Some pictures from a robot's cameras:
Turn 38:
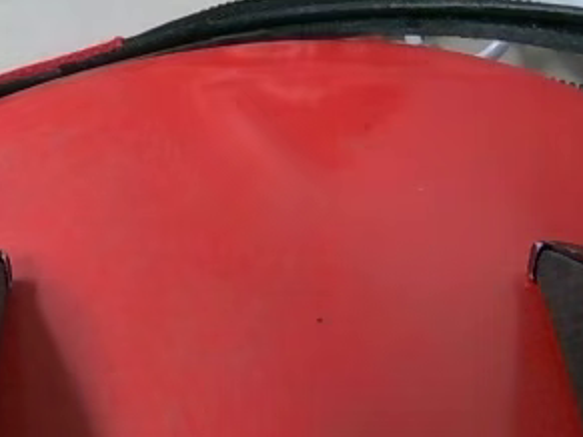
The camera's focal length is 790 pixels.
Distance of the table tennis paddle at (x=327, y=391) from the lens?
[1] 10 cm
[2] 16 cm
[1] 10 cm

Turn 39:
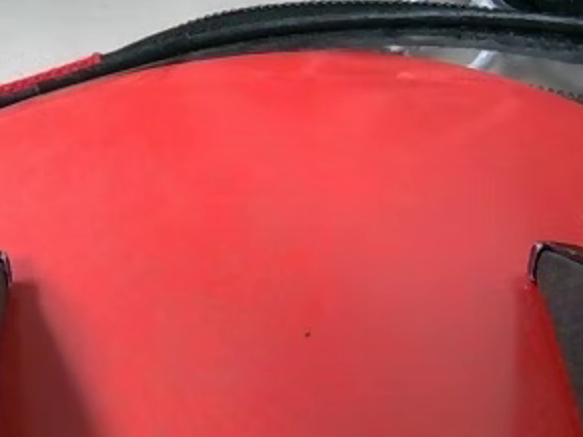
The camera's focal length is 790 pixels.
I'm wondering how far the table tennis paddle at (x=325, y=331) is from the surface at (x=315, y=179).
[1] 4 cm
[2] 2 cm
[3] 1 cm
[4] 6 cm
[2] 2 cm

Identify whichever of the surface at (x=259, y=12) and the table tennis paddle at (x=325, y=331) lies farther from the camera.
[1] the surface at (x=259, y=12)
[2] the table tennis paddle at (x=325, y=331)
[1] the surface at (x=259, y=12)

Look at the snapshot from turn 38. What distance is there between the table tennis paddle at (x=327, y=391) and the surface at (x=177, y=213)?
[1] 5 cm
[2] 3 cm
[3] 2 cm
[2] 3 cm

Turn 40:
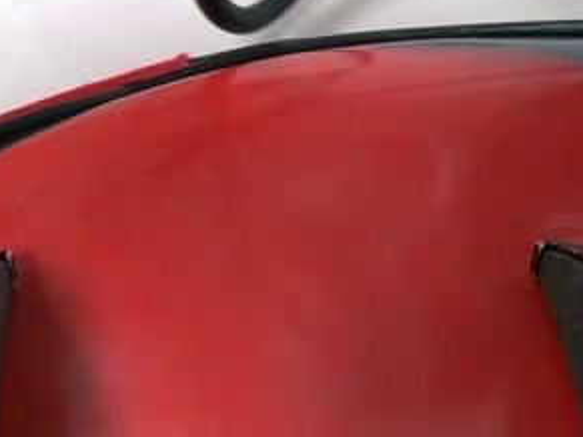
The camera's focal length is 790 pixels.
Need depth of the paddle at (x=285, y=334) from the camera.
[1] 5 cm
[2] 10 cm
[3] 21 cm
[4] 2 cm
[2] 10 cm

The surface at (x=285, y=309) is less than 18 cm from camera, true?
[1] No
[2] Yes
[2] Yes

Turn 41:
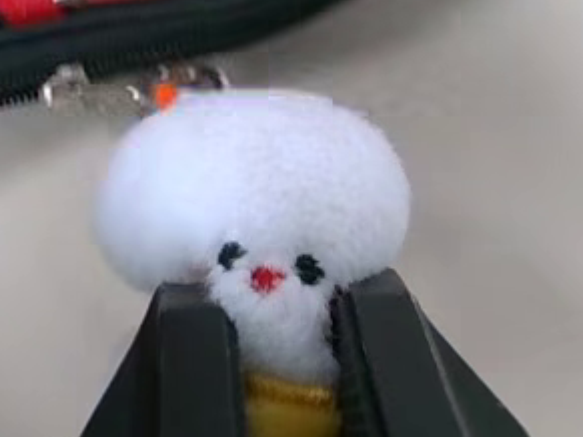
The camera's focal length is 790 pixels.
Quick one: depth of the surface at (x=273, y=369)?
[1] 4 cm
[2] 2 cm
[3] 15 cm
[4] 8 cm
[4] 8 cm

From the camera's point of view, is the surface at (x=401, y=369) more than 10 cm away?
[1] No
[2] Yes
[1] No

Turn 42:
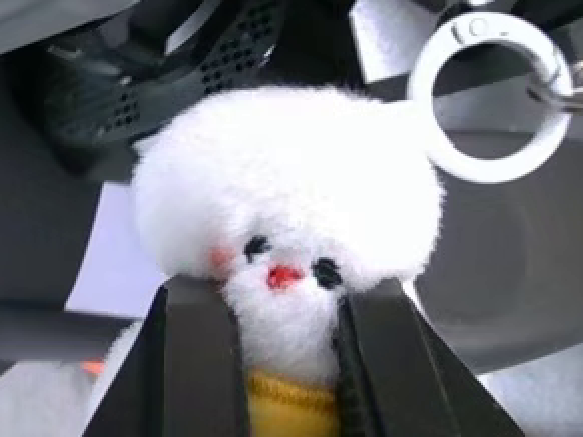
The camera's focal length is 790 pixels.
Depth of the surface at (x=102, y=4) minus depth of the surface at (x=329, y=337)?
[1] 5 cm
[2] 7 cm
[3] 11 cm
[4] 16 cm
[2] 7 cm

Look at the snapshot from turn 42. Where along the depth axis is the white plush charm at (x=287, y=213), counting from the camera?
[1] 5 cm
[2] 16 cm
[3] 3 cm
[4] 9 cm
[4] 9 cm

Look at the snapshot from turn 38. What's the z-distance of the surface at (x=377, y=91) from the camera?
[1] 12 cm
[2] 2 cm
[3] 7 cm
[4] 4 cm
[1] 12 cm

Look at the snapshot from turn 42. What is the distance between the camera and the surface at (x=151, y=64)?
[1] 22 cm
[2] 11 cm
[1] 22 cm

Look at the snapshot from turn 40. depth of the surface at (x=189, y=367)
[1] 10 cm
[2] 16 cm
[1] 10 cm

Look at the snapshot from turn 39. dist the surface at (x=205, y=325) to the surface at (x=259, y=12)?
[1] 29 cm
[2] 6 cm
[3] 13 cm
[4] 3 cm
[2] 6 cm

